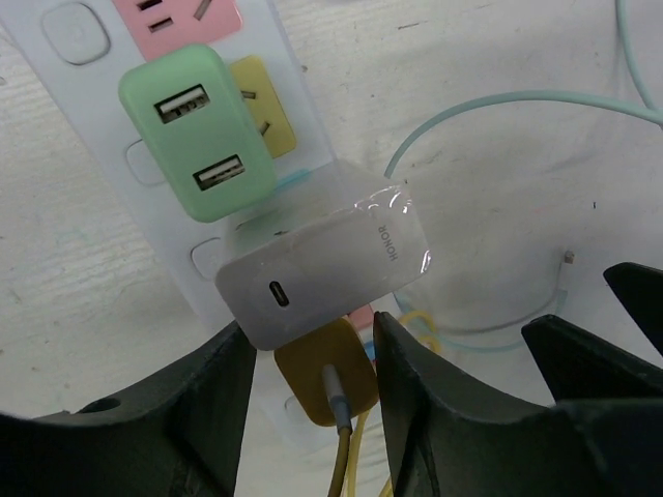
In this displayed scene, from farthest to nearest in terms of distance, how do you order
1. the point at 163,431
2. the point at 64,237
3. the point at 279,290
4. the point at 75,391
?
the point at 75,391 → the point at 64,237 → the point at 279,290 → the point at 163,431

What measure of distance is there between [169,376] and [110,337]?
0.397ft

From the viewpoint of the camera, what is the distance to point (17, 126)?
0.15 meters

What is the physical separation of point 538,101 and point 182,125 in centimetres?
17.0

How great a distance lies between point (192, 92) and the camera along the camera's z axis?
0.09m

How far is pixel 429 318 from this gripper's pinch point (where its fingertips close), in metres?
0.10

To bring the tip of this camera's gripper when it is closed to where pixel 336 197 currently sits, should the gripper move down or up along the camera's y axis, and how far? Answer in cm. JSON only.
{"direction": "up", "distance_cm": 4.0}

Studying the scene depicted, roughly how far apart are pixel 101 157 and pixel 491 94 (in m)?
0.17

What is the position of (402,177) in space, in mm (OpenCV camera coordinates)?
(30, -35, 191)

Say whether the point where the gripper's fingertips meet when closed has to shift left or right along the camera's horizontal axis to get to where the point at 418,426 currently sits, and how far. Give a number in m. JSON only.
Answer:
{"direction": "right", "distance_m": 0.021}

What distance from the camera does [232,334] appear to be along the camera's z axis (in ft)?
0.38

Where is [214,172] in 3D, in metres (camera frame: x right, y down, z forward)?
(-0.031, -0.020, 0.100)

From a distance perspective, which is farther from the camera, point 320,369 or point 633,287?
point 633,287

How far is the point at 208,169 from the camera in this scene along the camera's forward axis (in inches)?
3.92

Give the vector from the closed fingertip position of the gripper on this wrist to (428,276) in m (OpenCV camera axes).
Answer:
(0.056, -0.011, 0.064)

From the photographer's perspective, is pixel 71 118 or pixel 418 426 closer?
pixel 418 426

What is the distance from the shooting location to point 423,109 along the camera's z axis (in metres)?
0.18

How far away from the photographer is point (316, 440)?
236mm

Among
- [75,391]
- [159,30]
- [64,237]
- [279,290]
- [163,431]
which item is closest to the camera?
[163,431]

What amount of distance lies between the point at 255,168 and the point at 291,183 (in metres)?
0.05

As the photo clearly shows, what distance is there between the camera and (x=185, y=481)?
0.07m

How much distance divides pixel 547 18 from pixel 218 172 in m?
0.17

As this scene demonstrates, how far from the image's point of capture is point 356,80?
17.1cm

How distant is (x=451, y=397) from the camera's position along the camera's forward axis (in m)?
0.07

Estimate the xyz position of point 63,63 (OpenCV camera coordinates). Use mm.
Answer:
(-87, -60, 127)

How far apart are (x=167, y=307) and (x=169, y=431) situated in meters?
0.14

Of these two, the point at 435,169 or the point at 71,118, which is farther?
the point at 435,169
